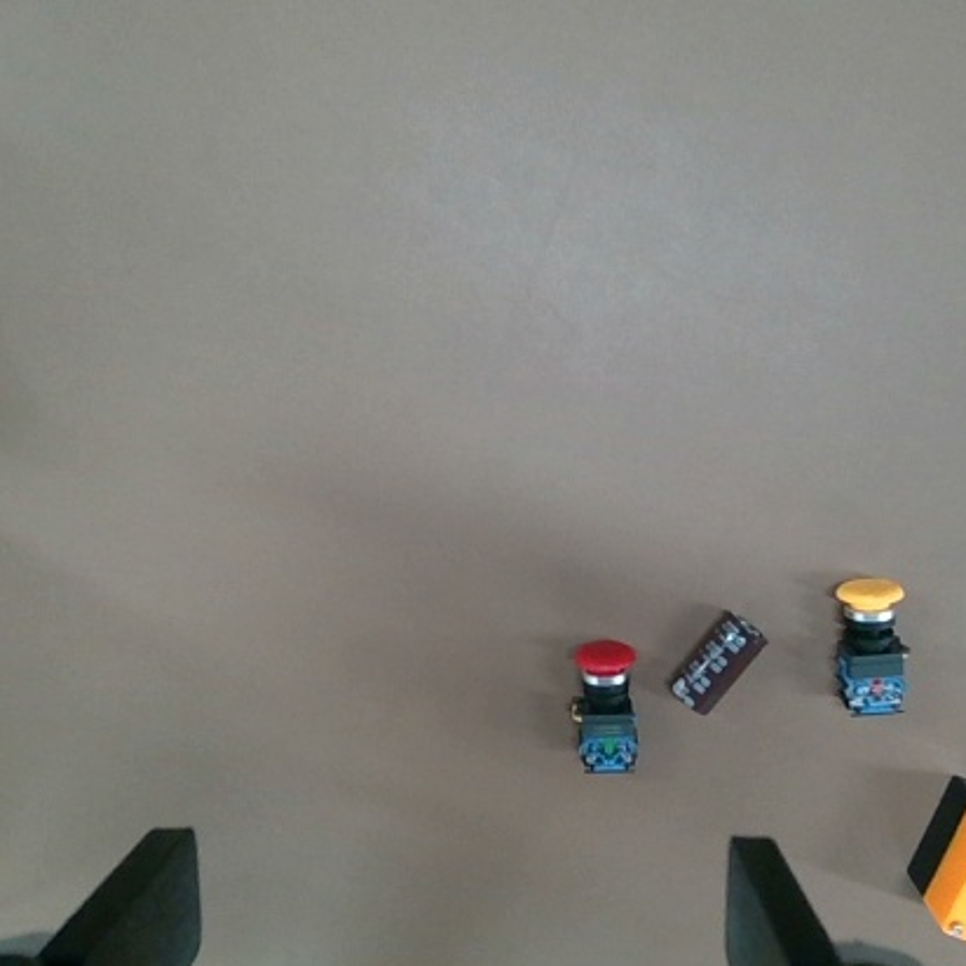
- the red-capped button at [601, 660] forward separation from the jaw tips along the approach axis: 384 millimeters
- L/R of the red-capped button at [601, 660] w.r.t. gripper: right
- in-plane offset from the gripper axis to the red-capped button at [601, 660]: right by 57 millimeters, down by 65 millimeters
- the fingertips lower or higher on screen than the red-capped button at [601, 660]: lower
